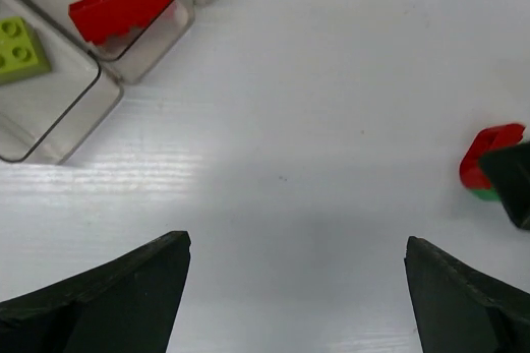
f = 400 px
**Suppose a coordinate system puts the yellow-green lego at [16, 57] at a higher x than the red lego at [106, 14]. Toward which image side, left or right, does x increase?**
left

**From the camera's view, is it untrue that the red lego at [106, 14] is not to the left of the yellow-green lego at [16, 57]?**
no

